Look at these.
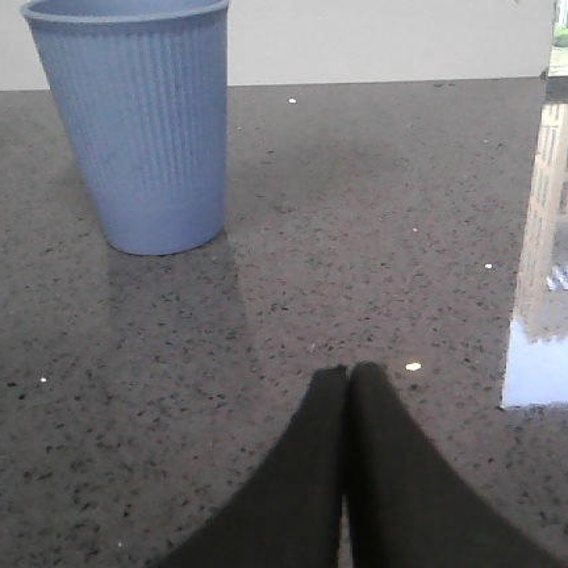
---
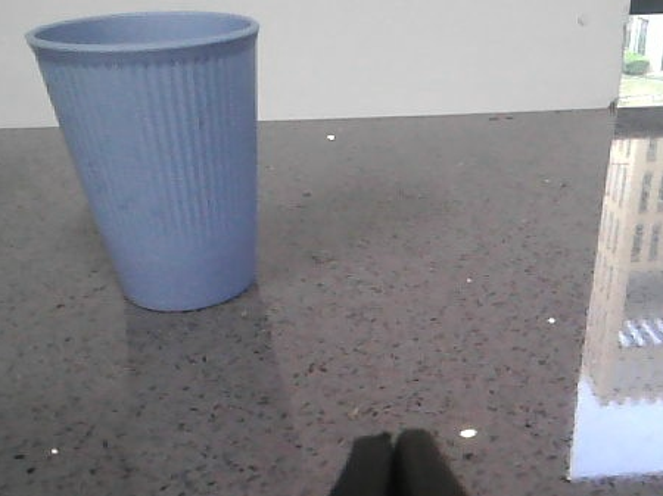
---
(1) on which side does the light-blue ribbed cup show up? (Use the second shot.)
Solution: left
